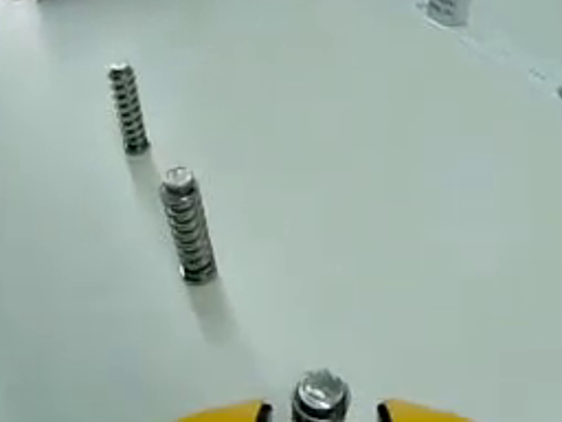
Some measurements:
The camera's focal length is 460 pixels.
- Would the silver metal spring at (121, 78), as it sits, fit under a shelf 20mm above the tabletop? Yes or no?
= no
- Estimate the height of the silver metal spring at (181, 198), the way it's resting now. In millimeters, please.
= 57
